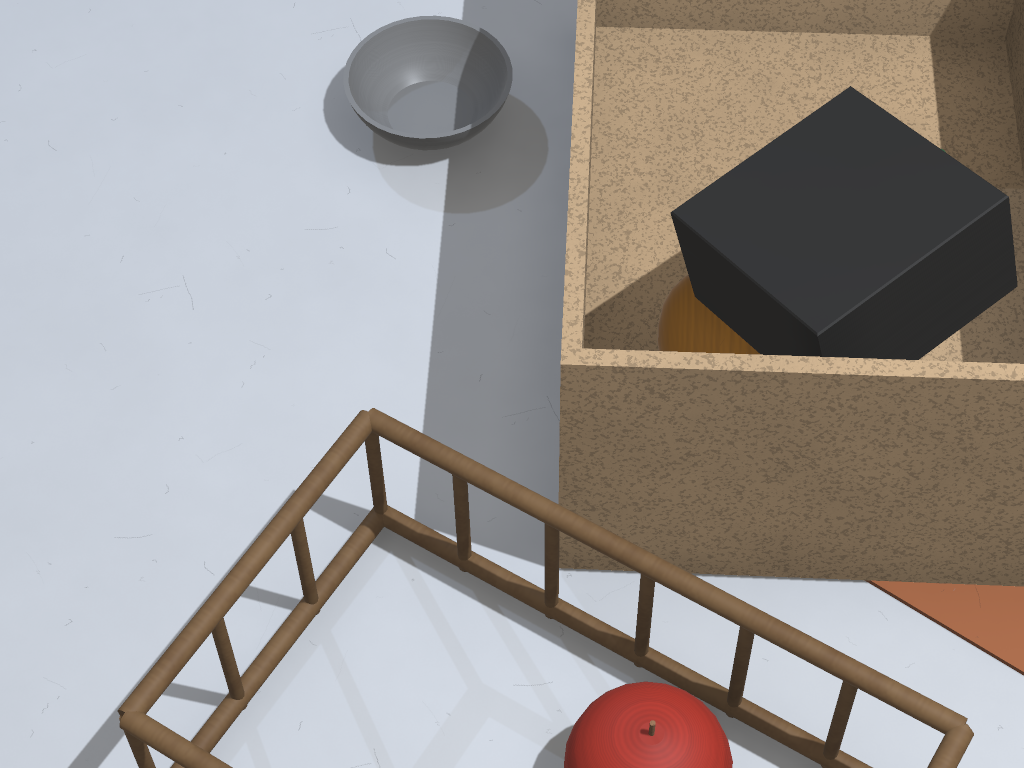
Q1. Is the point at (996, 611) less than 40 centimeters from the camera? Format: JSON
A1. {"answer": false}

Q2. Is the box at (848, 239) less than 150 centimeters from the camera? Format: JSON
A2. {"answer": true}

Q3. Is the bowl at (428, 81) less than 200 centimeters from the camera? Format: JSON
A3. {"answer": true}

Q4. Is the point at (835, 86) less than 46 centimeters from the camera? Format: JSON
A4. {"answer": false}

